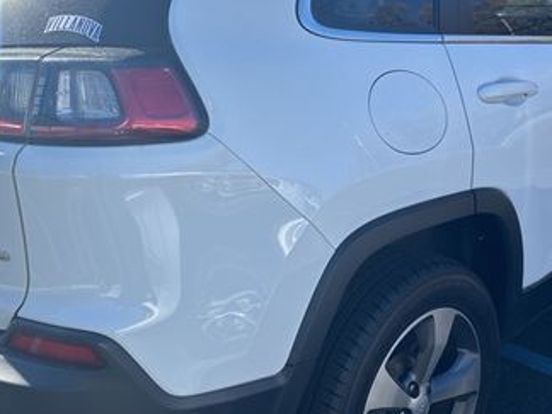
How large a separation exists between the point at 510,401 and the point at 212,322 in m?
1.86

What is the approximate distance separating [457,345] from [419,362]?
201 millimetres

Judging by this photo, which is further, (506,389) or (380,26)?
(506,389)

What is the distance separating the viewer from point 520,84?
2514 millimetres

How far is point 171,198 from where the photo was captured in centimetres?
171

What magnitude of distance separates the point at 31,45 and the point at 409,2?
1078mm

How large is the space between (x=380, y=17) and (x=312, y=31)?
12.6 inches

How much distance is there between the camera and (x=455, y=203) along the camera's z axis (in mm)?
2319

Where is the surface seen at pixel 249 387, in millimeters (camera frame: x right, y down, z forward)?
(-59, 406, 1897)

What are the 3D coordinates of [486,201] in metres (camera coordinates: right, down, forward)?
(0.61, -0.02, 2.44)

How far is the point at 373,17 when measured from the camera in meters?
2.22

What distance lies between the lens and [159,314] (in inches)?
68.2

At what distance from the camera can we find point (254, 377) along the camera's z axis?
1.90 meters

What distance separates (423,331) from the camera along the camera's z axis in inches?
94.5

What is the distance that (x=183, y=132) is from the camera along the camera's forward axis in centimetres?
174

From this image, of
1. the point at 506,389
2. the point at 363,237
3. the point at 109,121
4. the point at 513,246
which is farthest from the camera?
the point at 506,389

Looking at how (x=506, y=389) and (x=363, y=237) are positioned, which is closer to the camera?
(x=363, y=237)

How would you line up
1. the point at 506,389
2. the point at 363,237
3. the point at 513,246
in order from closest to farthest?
the point at 363,237
the point at 513,246
the point at 506,389

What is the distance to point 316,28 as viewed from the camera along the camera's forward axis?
6.60 feet

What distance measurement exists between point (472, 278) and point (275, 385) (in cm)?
80

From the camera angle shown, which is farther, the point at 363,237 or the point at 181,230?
the point at 363,237

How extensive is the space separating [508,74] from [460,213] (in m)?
0.47

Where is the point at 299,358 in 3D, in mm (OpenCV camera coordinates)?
(54, 355, 1973)
